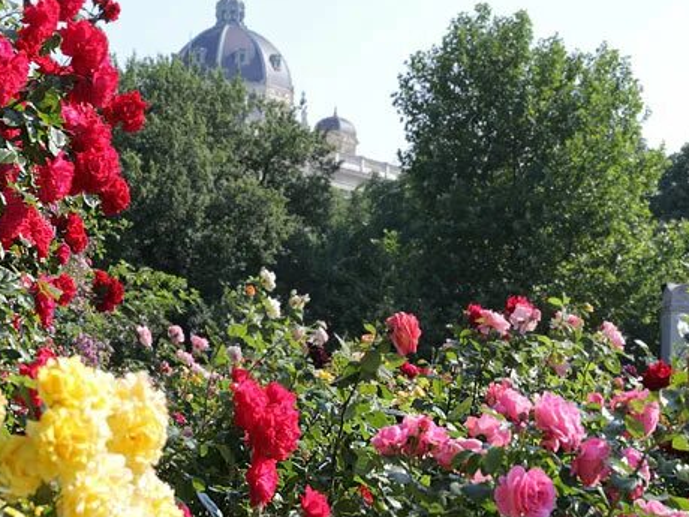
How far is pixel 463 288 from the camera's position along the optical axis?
28.1 metres

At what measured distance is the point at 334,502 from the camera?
11.3ft

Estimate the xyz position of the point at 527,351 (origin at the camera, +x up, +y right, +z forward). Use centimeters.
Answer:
(-46, 92, 555)

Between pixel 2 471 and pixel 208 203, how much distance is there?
97.9 ft

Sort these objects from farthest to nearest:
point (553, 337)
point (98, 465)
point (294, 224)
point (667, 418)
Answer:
point (294, 224)
point (553, 337)
point (667, 418)
point (98, 465)

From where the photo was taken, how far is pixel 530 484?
2158 mm

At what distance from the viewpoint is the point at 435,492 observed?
256cm

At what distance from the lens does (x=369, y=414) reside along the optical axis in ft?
12.0

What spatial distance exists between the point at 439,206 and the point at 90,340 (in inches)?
788

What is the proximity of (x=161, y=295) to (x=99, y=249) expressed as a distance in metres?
0.69

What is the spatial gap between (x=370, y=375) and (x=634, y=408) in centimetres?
77

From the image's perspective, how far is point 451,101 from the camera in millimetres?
29565

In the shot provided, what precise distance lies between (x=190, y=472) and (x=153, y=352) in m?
4.35

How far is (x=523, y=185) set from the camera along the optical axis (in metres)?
28.0

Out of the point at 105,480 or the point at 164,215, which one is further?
the point at 164,215

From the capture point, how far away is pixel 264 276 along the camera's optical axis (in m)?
5.21

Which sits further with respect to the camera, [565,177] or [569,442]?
[565,177]

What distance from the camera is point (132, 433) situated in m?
1.53

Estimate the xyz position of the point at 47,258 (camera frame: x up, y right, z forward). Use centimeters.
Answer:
(0, -103, 391)

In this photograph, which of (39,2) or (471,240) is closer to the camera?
(39,2)

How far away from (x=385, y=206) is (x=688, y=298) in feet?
70.0

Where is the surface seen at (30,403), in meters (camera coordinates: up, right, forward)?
(-0.24, -0.52, 1.85)

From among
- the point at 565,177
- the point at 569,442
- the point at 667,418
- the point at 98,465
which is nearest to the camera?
the point at 98,465
